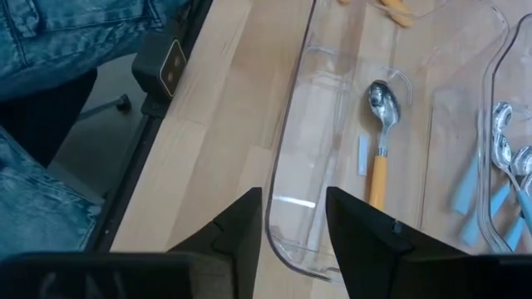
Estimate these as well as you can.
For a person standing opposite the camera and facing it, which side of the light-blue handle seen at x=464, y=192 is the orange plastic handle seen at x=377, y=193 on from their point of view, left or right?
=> right
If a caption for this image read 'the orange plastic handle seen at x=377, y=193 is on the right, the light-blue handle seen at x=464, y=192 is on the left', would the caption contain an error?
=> yes
